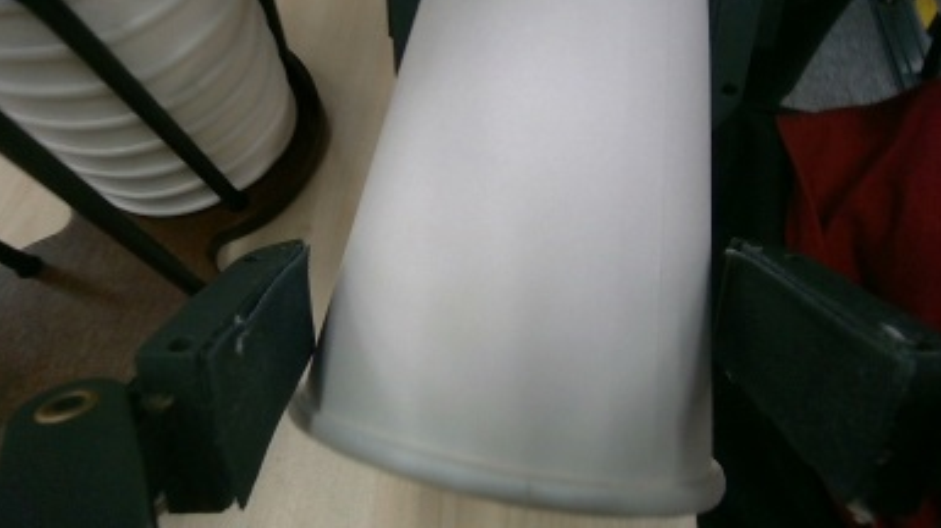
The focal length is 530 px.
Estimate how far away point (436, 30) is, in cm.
10.2
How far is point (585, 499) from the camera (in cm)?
6.4
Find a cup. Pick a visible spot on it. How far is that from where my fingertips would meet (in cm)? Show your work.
Where the fingertips would meet: pixel (510, 265), depth ≈ 11.2 cm
Cup: pixel (531, 221), depth ≈ 7.3 cm
Forward = object depth - fingertip depth = 7.3 - 11.2 = -3.9 cm
Right of the fingertips ≈ -0.1 cm
Down from the fingertips ≈ -0.8 cm
Total distance = √(forward² + right² + down²) = √((-3.9)² + (-0.1)² + (-0.8)²) = 4.0 cm
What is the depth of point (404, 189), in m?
0.080
